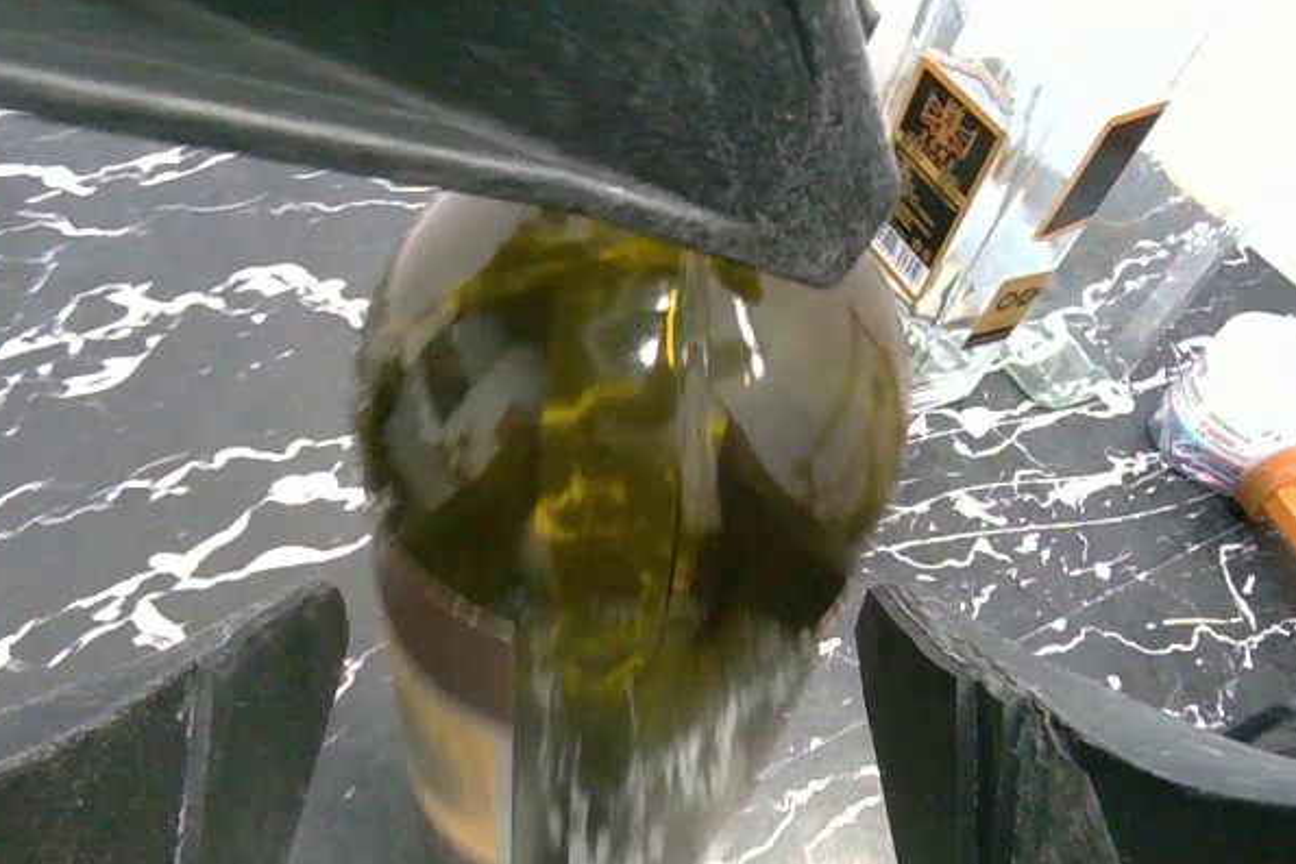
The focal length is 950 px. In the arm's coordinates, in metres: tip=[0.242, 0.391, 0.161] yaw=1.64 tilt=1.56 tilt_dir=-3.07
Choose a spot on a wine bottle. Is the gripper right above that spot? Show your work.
Wine bottle: at (634, 403)
Going straight down, the gripper lands at: (603, 602)
Gap right in the image ≈ -0.004 m
Gap up in the image ≈ -0.013 m (measured parallel to the ground, though from here the point appears above the landing spot)
Image right, in the arm's axes = (cos(yaw), sin(yaw)) = (cos(1.64), sin(1.64)) = (-0.069, 0.998)
Image up, in the arm's axes = (-sin(yaw), cos(yaw)) = (-0.998, -0.069)
Move = gap right × image right + gap up × image up = -0.004 × (-0.069, 0.998) + (-0.013) × (-0.998, -0.069) = (0.013, -0.003) m
New position = tip + move = (0.242, 0.391) + (0.013, -0.003) = (0.255, 0.388) m
Length of the move = √(0.013² + (-0.003)²) = 0.013 m
Lined up (within 0.02 m)? 0.013 < 0.02, so yes
